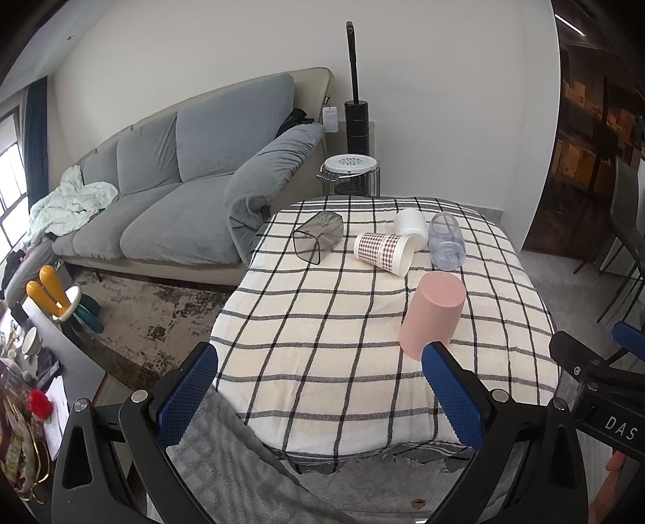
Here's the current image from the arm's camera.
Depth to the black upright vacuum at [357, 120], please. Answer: roughly 38.3 inches
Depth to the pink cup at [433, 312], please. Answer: roughly 9.7 inches
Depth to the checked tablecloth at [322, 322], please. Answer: roughly 14.4 inches
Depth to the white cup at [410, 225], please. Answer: roughly 17.1 inches
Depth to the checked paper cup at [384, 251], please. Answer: roughly 15.6 inches
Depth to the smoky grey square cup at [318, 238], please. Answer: roughly 16.7 inches
